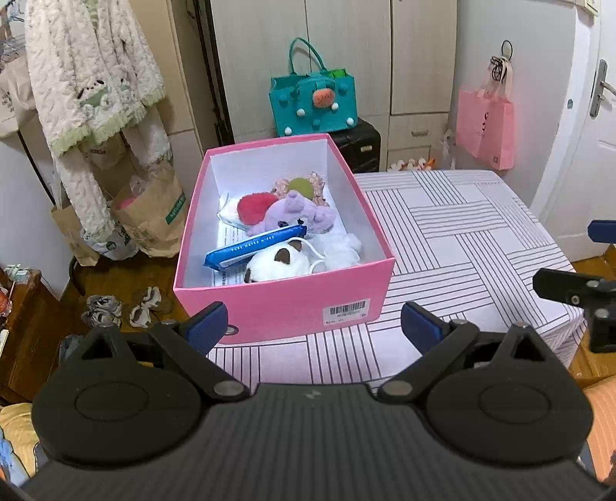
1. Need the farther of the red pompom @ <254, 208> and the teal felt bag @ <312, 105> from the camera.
I think the teal felt bag.
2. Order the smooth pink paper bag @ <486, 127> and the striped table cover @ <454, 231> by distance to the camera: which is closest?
The striped table cover is the nearer one.
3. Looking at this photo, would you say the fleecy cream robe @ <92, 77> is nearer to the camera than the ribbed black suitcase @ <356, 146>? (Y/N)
Y
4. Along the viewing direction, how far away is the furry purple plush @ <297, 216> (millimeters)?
It's 362 mm away.
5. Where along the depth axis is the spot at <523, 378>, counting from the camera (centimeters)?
5.2 cm.
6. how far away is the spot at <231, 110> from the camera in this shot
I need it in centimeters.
The camera is 102.5 cm from the spot at <231, 110>.
